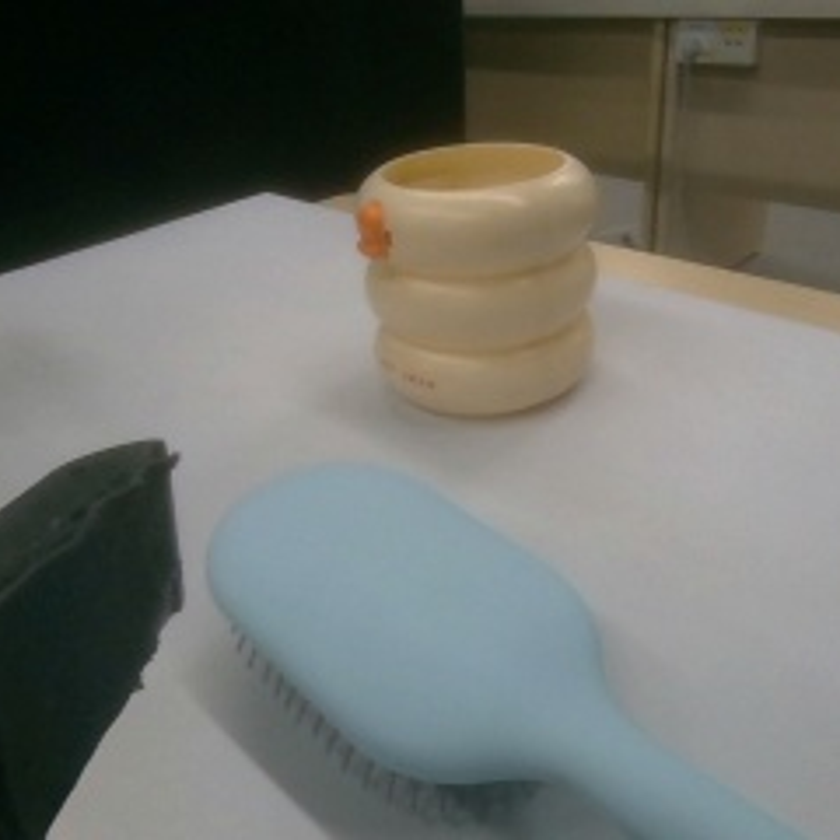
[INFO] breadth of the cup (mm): 95
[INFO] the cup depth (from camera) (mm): 302
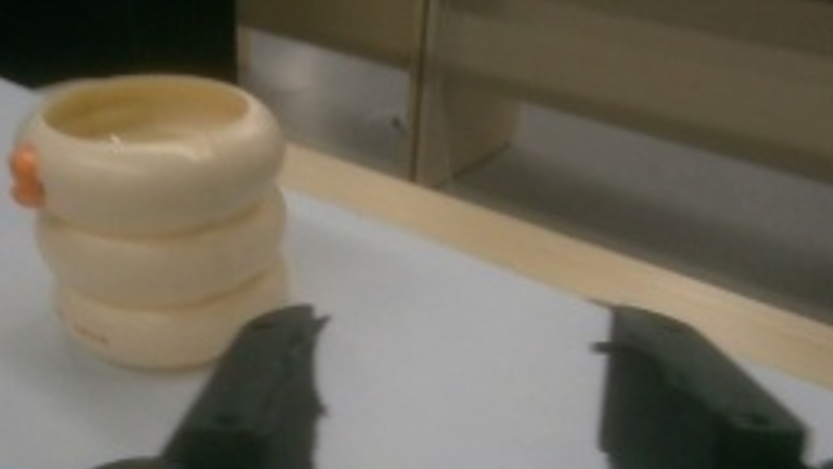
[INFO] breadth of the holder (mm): 96
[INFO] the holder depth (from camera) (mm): 257
